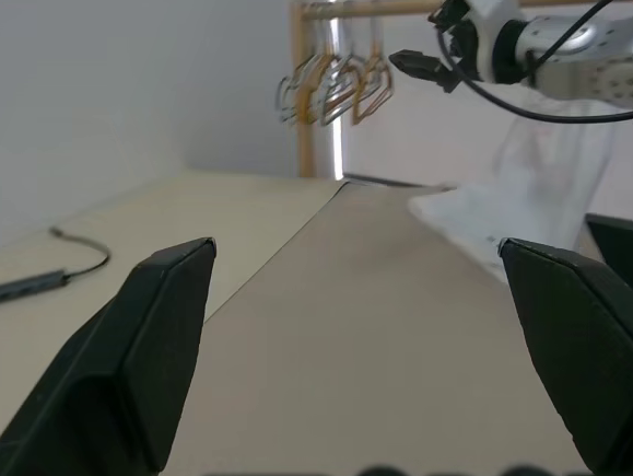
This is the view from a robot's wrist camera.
In this image, the depth of the spot at pixel (x=397, y=4) is roughly 72.4 cm.
The spot at pixel (x=576, y=26) is at a depth of 34.1 cm.
From where the picture was taken, the spot at pixel (x=155, y=371) is about 6.8 cm away.
The spot at pixel (x=424, y=66) lies at roughly 44.8 cm from the camera.
In this photo, of the spot at pixel (x=303, y=83) and the spot at pixel (x=584, y=379), the one closer to the camera is the spot at pixel (x=584, y=379).
